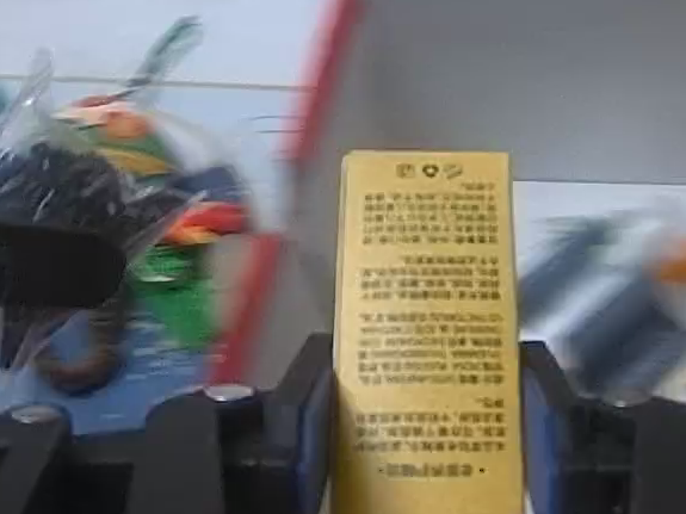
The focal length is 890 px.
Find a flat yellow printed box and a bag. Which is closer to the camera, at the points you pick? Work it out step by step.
Flat yellow printed box: pixel (425, 316), depth ≈ 13.2 cm
Bag: pixel (23, 179), depth ≈ 18.0 cm
Compare the depths: 13.2 < 18.0
Closer to the camera: flat yellow printed box
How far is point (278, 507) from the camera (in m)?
0.09
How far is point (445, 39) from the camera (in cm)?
34.2
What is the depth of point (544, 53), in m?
0.34
